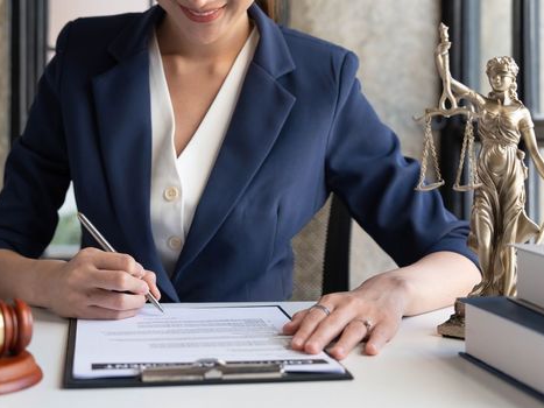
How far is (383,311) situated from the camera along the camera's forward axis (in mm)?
1206

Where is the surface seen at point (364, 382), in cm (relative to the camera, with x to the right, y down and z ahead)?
(9, 18, 96)

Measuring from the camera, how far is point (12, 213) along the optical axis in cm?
163

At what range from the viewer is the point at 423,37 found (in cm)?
339

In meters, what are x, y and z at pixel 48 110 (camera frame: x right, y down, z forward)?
(-0.41, -0.17, 1.74)

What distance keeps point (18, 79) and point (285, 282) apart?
1.85 m

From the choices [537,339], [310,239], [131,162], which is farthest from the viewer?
[310,239]

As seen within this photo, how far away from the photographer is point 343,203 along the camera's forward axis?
1.87m

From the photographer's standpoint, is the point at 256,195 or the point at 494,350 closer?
the point at 494,350

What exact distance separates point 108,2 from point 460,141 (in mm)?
1339

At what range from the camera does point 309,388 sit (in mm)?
930

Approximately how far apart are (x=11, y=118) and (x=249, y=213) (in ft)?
6.37

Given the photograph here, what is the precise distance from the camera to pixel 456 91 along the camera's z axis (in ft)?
3.95

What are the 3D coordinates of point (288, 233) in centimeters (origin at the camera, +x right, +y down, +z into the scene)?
(3, 5, 175)

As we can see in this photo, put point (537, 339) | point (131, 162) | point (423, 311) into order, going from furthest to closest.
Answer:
1. point (131, 162)
2. point (423, 311)
3. point (537, 339)

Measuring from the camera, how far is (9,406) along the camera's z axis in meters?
0.85

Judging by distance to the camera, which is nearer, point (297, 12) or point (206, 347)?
point (206, 347)

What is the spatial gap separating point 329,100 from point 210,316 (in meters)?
0.57

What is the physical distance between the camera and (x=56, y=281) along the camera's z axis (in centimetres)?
126

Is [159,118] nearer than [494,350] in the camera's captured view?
No

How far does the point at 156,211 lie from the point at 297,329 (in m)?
0.55

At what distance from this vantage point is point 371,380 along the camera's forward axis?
0.97 m

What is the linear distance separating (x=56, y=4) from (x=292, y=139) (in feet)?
6.57
